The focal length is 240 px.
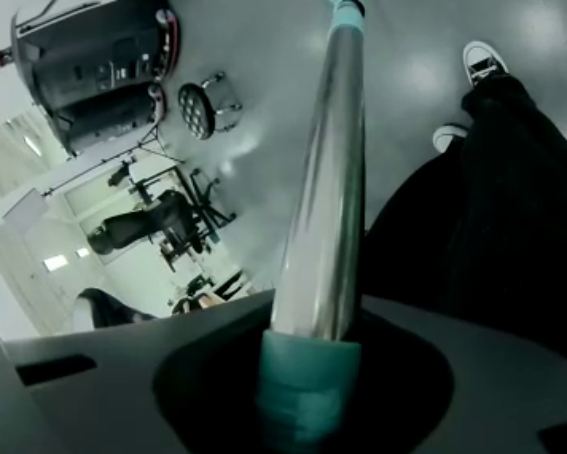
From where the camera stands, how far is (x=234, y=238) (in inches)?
105.22

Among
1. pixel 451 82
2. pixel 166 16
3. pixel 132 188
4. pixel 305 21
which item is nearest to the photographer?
pixel 451 82

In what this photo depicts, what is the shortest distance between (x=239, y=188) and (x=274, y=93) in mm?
957

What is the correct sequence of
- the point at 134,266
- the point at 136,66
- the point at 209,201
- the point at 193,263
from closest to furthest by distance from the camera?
the point at 136,66, the point at 209,201, the point at 193,263, the point at 134,266

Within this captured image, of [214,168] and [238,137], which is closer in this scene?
[238,137]

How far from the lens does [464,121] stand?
542mm

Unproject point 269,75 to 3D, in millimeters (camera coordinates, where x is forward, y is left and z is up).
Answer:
(961, 78, 685)

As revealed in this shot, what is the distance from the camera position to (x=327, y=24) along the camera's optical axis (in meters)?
0.633

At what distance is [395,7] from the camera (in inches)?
18.08

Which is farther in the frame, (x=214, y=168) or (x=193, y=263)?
(x=193, y=263)

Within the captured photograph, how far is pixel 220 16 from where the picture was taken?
0.926 metres

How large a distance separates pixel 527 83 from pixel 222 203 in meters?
2.303

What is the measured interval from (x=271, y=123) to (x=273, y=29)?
0.464 m

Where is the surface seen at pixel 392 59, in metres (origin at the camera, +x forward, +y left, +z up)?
(0.572, -0.334, 0.504)

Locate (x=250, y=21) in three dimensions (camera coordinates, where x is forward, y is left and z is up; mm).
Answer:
(834, 177, 906)

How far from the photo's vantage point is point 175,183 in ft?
9.712

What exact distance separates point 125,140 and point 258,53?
6.546 ft

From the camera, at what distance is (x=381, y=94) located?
0.672 meters

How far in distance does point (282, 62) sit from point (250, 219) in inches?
53.69

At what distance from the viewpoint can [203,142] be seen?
1865mm

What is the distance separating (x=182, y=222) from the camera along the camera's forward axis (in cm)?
198.7

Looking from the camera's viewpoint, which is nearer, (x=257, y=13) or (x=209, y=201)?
(x=257, y=13)

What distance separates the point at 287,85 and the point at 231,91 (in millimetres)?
457
